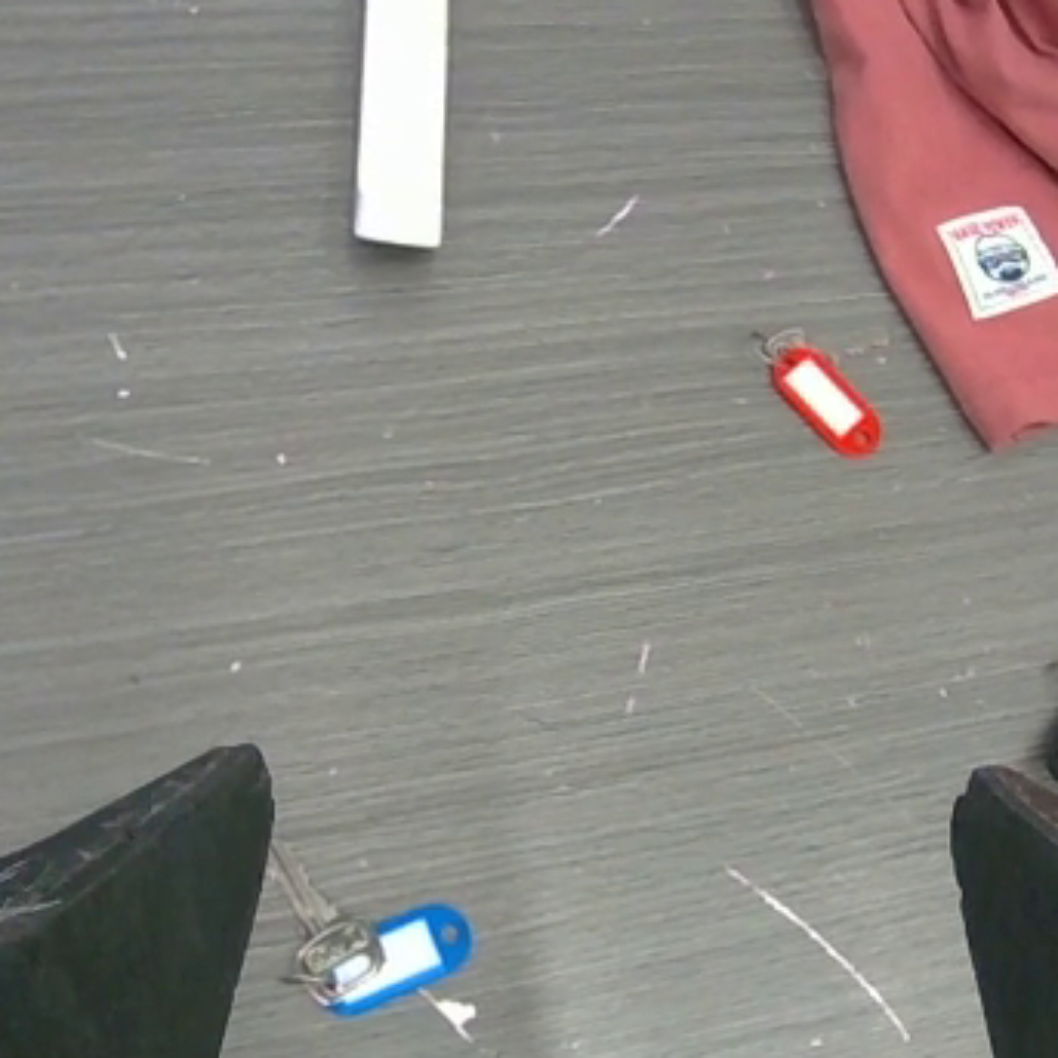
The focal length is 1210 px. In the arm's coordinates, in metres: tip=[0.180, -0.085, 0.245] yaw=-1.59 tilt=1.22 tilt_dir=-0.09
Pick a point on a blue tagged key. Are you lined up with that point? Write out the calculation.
Blue tagged key: at (424, 945)
Going straight down, the gripper lands at: (476, 947)
Error right in the picture ~ -0.015 m
Error up in the picture ~ 0.000 m
Picture right, in the arm's axes = (cos(yaw), sin(yaw)) = (cos(-1.59), sin(-1.59)) = (-0.019, -1.000)
Picture up, in the arm's axes = (-sin(yaw), cos(yaw)) = (1.000, -0.019)
Move = error right * picture right + error up * picture up = -0.015 * (-0.019, -1.000) + 0.000 * (1.000, -0.019) = (0.000, 0.015) m
Target = tip + move = (0.180, -0.085) + (0.000, 0.015) = (0.180, -0.070) m
Distance to move = sqrt(0.000**2 + 0.015**2) = 0.015 m
Lined up (within 0.02 m)? 0.015 < 0.02, so yes
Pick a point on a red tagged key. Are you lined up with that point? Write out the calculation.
Red tagged key: at (806, 377)
Going straight down, the gripper lands at: (476, 947)
Error right in the picture ~ 0.111 m
Error up in the picture ~ 0.206 m
Picture right, in the arm's axes = (cos(yaw), sin(yaw)) = (cos(-1.59), sin(-1.59)) = (-0.019, -1.000)
Picture up, in the arm's axes = (-sin(yaw), cos(yaw)) = (1.000, -0.019)
Move = error right * picture right + error up * picture up = 0.111 * (-0.019, -1.000) + 0.206 * (1.000, -0.019) = (0.204, -0.115) m
Target = tip + move = (0.180, -0.085) + (0.204, -0.115) = (0.384, -0.200) m
Distance to move = sqrt(0.204**2 + (-0.115)**2) = 0.234 m
Lined up (within 0.02 m)? 0.234 >= 0.02, so no
